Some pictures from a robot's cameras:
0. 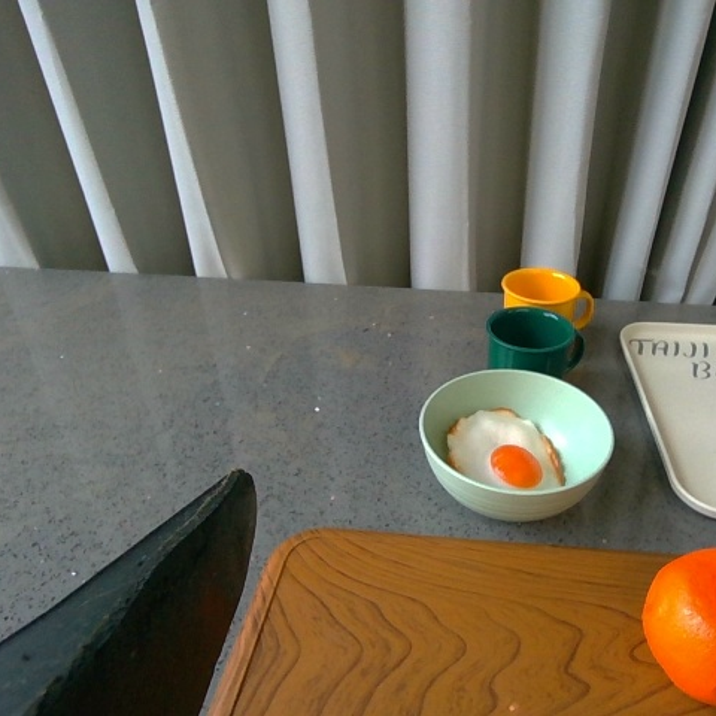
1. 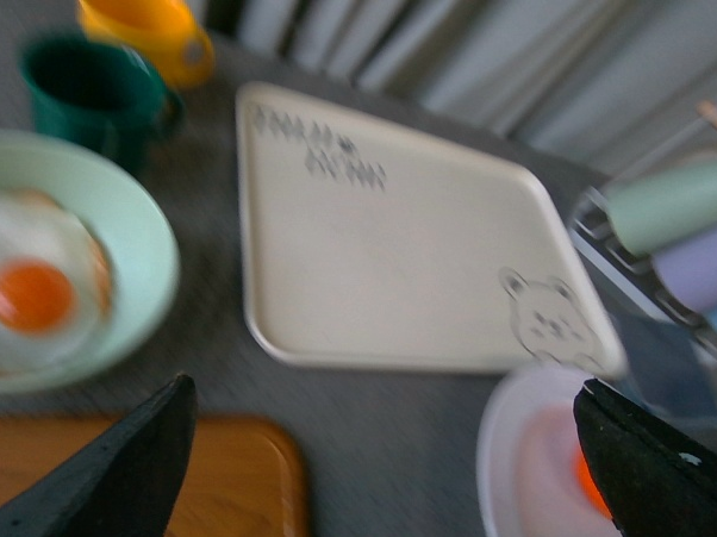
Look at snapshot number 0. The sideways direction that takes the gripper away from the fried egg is left.
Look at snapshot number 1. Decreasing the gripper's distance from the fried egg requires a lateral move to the left.
